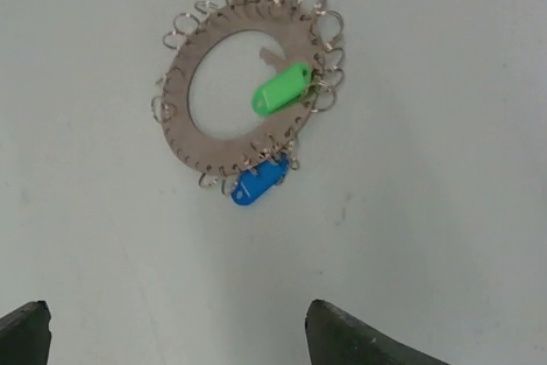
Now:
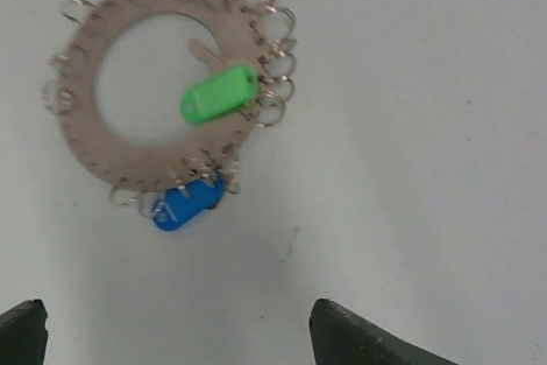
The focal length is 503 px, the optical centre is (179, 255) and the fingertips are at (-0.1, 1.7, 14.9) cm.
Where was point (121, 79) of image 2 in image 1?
[208, 88]
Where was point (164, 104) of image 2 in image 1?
[241, 103]
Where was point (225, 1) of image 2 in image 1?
[288, 14]
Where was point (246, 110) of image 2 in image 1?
[304, 99]
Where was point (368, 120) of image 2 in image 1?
[408, 95]
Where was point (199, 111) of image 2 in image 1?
[267, 105]
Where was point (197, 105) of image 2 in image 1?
[265, 100]
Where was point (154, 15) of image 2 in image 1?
[233, 34]
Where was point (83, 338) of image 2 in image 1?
[180, 300]
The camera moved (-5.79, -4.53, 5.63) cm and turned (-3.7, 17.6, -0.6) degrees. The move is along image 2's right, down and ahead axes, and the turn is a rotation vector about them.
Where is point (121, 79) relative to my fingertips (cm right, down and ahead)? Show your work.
Match in image 1: (208, 88)
Lens distortion: small
Corrected for the turn = (208, 88) rotated by (3.7, -17.6, 0.6) degrees = (52, 45)
Disparity in x = 52 - 121 = -69 px
Pixels from centre = 52 - 179 = -127 px
Depth = (focal length · move right - pixels from centre · move ahead) / disparity = (503 · (-5.79) - (-127) · 5.63) / (-69) = (-2912.37 - (-715.01)) / (-69) = -2197.36 / (-69) = 31.8 cm
Right of the camera = (x - centre x) · depth / focal length = (121 - 179) · 31.8 / 503 = -3.7 cm
Down from the camera = (y - centre y) · depth / focal length = (79 - 255) · 31.8 / 503 = -11.1 cm
From the fingertips = (right, down, depth) - fingertips = (-3.7, -11.1, 31.8) - (-0.1, 1.7, 14.9) = (-3.6, -12.8, 16.9) cm
Between the fingers? no
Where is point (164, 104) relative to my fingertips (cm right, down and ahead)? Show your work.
Match in image 1: (241, 103)
Lens distortion: small
Corrected for the turn = (241, 103) rotated by (3.7, -17.6, 0.6) degrees = (87, 65)
Disparity in x = 87 - 164 = -77 px
Pixels from centre = 87 - 179 = -92 px
Depth = (focal length · move right - pixels from centre · move ahead) / disparity = (503 · (-5.79) - (-92) · 5.63) / (-77) = (-2912.37 - (-517.96)) / (-77) = -2394.41 / (-77) = 31.1 cm
Right of the camera = (x - centre x) · depth / focal length = (164 - 179) · 31.1 / 503 = -0.9 cm
Down from the camera = (y - centre y) · depth / focal length = (104 - 255) · 31.1 / 503 = -9.3 cm
From the fingertips = (right, down, depth) - fingertips = (-0.9, -9.3, 31.1) - (-0.1, 1.7, 14.9) = (-0.8, -11.0, 16.2) cm
Between the fingers? no
